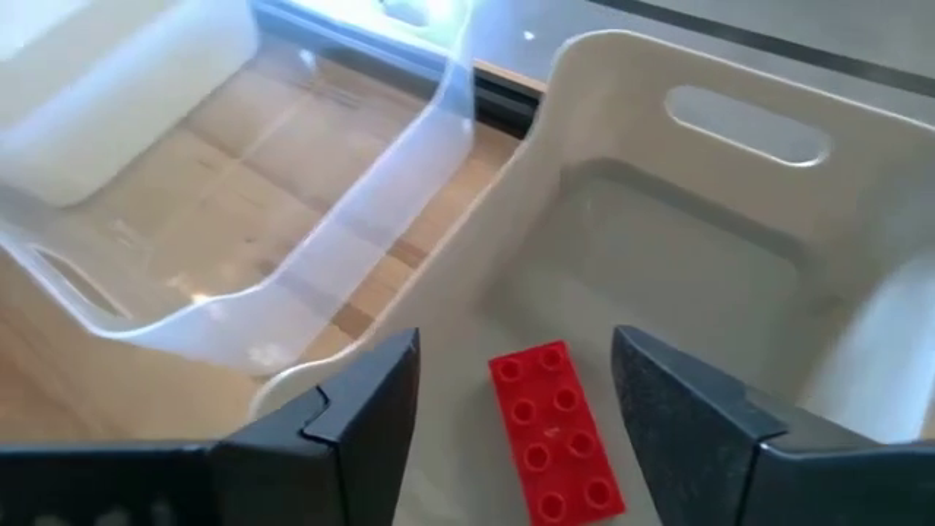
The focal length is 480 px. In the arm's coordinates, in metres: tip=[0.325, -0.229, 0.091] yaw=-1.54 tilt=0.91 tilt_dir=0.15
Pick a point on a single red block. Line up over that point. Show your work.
Single red block: at (552, 430)
Where the gripper would land: (536, 410)
Error right in the picture ≈ 0.005 m
Error up in the picture ≈ -0.007 m
Picture right, in the arm's axes = (cos(yaw), sin(yaw)) = (cos(-1.54), sin(-1.54)) = (0.031, -1.000)
Picture up, in the arm's axes = (-sin(yaw), cos(yaw)) = (1.000, 0.031)
Move = error right · picture right + error up · picture up = 0.005 · (0.031, -1.000) + (-0.007) · (1.000, 0.031) = (-0.007, -0.005) m
New position = tip + move = (0.325, -0.229) + (-0.007, -0.005) = (0.318, -0.234) m
Length of the move = √((-0.007)² + (-0.005)²) = 0.009 m
Lined up before the move (within 0.02 m)? 0.009 < 0.02, so yes
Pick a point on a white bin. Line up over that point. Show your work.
White bin: at (732, 278)
Where the gripper would land: (536, 410)
Error right in the picture ≈ 0.089 m
Error up in the picture ≈ 0.060 m
Picture right, in the arm's axes = (cos(yaw), sin(yaw)) = (cos(-1.54), sin(-1.54)) = (0.031, -1.000)
Picture up, in the arm's axes = (-sin(yaw), cos(yaw)) = (1.000, 0.031)
Move = error right · picture right + error up · picture up = 0.089 · (0.031, -1.000) + 0.060 · (1.000, 0.031) = (0.063, -0.087) m
New position = tip + move = (0.325, -0.229) + (0.063, -0.087) = (0.388, -0.316) m
Length of the move = √(0.063² + (-0.087)²) = 0.107 m
Lined up before the move (within 0.02 m)? 0.107 ≥ 0.02, so no
